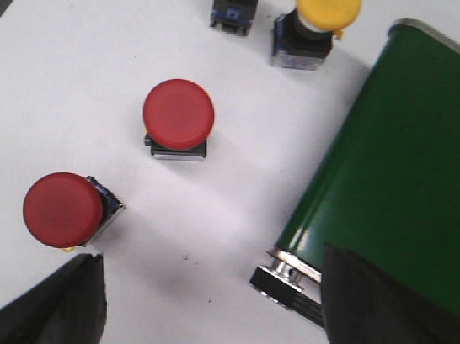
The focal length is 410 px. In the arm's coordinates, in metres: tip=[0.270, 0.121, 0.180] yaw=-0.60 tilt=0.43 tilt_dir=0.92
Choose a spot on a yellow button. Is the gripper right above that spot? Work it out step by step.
Yellow button: at (325, 14)
Spot straight below the gripper: (198, 250)
Offset right in the picture ≈ 0.065 m
Offset up in the picture ≈ 0.139 m
Picture right, in the arm's axes = (cos(yaw), sin(yaw)) = (cos(-0.60), sin(-0.60)) = (0.825, -0.565)
Picture up, in the arm's axes = (-sin(yaw), cos(yaw)) = (0.565, 0.825)
Move = offset right * picture right + offset up * picture up = 0.065 * (0.825, -0.565) + 0.139 * (0.565, 0.825) = (0.132, 0.078) m
Target = tip + move = (0.270, 0.121) + (0.132, 0.078) = (0.402, 0.199) m
Distance to move = sqrt(0.132^2 + 0.078^2) = 0.153 m
Lined up (within 0.02 m)? 0.153 >= 0.02, so no
